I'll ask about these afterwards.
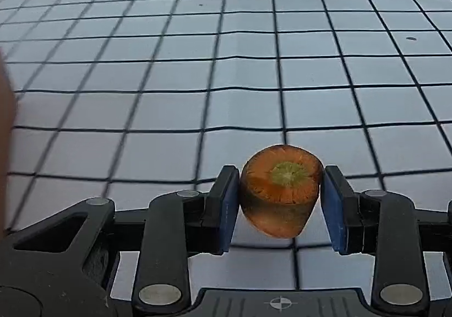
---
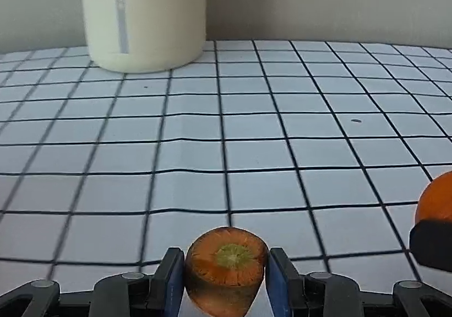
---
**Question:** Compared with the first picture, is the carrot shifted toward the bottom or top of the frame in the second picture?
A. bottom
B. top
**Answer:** A. bottom

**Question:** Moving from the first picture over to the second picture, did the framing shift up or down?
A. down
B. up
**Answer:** B. up

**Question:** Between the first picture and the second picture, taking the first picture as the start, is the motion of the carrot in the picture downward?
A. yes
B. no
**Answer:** A. yes

